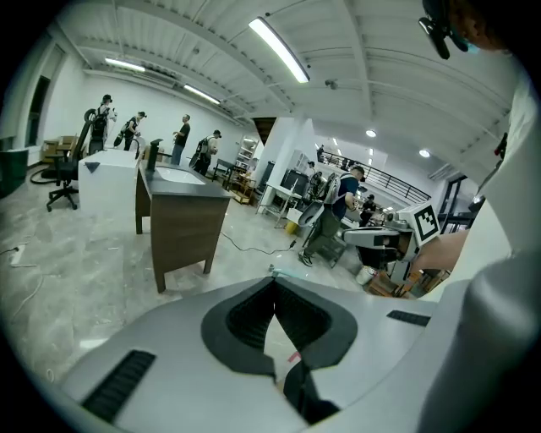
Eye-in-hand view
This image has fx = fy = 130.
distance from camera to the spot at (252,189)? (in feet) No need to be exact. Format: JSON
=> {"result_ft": 11}
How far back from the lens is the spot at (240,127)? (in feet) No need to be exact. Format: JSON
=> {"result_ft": 16}
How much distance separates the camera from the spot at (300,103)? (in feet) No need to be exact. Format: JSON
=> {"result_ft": 8}
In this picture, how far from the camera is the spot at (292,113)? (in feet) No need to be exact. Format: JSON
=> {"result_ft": 9}
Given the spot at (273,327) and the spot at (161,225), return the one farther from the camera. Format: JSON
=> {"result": "spot at (273,327)"}
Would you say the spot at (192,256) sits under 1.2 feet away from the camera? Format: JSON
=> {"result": false}
